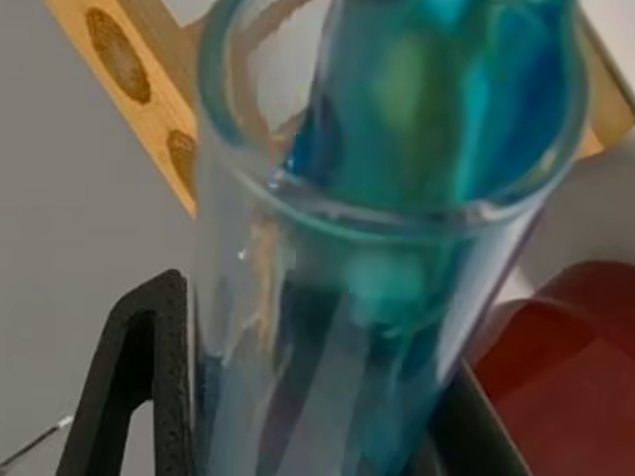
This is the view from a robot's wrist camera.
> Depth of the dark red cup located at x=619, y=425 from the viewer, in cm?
Roughly 25.3 centimeters from the viewpoint.
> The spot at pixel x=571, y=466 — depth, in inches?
Depth: 9.7 inches.
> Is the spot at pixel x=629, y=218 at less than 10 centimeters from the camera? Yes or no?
no
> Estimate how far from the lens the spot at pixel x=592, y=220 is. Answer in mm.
289 millimeters, roughly.
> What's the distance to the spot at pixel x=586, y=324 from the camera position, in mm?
Maybe 269 millimeters.
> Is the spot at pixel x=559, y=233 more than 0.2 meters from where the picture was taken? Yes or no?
yes
